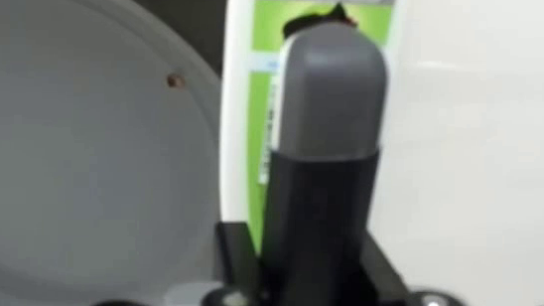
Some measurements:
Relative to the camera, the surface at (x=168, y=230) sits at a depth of 0.316 m.
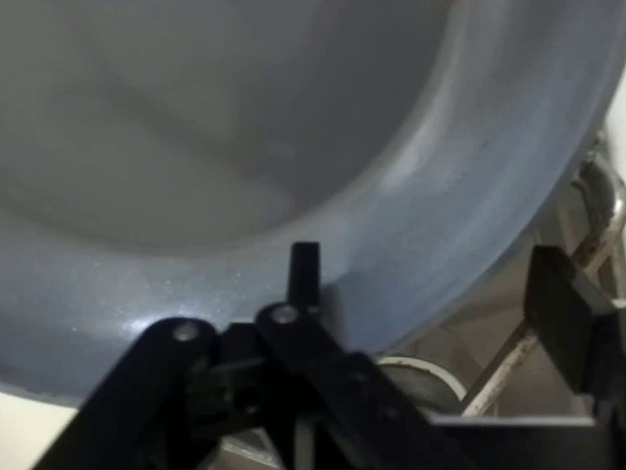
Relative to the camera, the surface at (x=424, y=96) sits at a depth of 0.164 m.
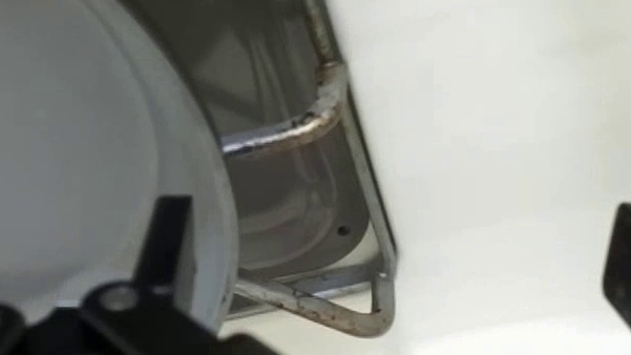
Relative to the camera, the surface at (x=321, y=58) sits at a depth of 0.250 m.
